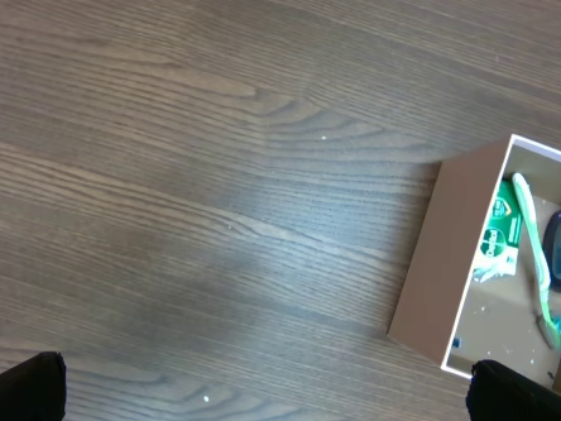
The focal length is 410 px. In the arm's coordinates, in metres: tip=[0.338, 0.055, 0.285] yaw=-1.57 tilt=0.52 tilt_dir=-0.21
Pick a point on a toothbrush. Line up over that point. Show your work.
Toothbrush: pixel (556, 326)
Spot straight below the gripper: (232, 279)
Offset right in the image ≈ 0.318 m
Offset up in the image ≈ -0.045 m
Image right, in the arm's axes = (cos(yaw), sin(yaw)) = (cos(-1.57), sin(-1.57)) = (0.001, -1.000)
Image up, in the arm's axes = (-sin(yaw), cos(yaw)) = (1.000, 0.001)
Move = offset right * image right + offset up * image up = 0.318 * (0.001, -1.000) + (-0.045) * (1.000, 0.001) = (-0.045, -0.318) m
New position = tip + move = (0.338, 0.055) + (-0.045, -0.318) = (0.293, -0.263) m
Length of the move = sqrt((-0.045)^2 + (-0.318)^2) = 0.321 m
Lined up to begin with (within 0.02 m)? 0.321 >= 0.02, so no
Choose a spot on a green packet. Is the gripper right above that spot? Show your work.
Green packet: pixel (498, 252)
Spot straight below the gripper: (232, 279)
Offset right in the image ≈ 0.246 m
Offset up in the image ≈ 0.028 m
Image right, in the arm's axes = (cos(yaw), sin(yaw)) = (cos(-1.57), sin(-1.57)) = (0.001, -1.000)
Image up, in the arm's axes = (-sin(yaw), cos(yaw)) = (1.000, 0.001)
Move = offset right * image right + offset up * image up = 0.246 * (0.001, -1.000) + 0.028 * (1.000, 0.001) = (0.028, -0.246) m
New position = tip + move = (0.338, 0.055) + (0.028, -0.246) = (0.366, -0.191) m
Length of the move = sqrt(0.028^2 + (-0.246)^2) = 0.248 m
Lined up (within 0.02 m)? 0.248 >= 0.02, so no
